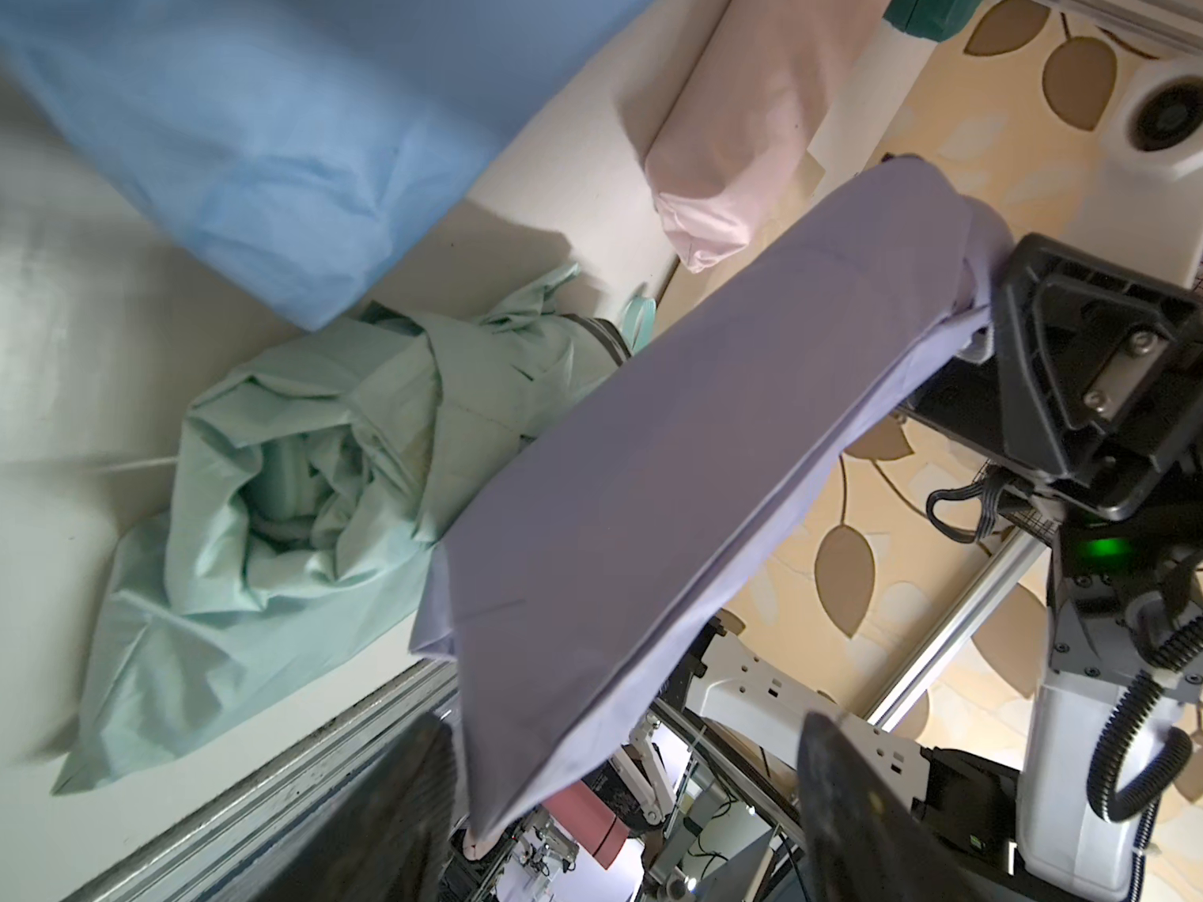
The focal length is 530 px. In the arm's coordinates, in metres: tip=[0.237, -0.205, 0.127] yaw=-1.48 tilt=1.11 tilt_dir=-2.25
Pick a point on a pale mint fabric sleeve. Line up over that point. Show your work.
Pale mint fabric sleeve: at (346, 441)
Where the gripper would land: (395, 550)
Error right in the picture ≈ 0.010 m, after correcting for the viewing angle (in raw pixels, the point is left of the landing spot)
Error up in the picture ≈ 0.011 m
Picture right, in the arm's axes = (cos(yaw), sin(yaw)) = (cos(-1.48), sin(-1.48)) = (0.091, -0.996)
Picture up, in the arm's axes = (-sin(yaw), cos(yaw)) = (0.996, 0.091)
Move = error right * picture right + error up * picture up = 0.010 * (0.091, -0.996) + 0.011 * (0.996, 0.091) = (0.012, -0.009) m
New position = tip + move = (0.237, -0.205) + (0.012, -0.009) = (0.249, -0.214) m
Length of the move = sqrt(0.012^2 + (-0.009)^2) = 0.015 m
Lined up before the move (within 0.02 m)? 0.015 < 0.02, so yes
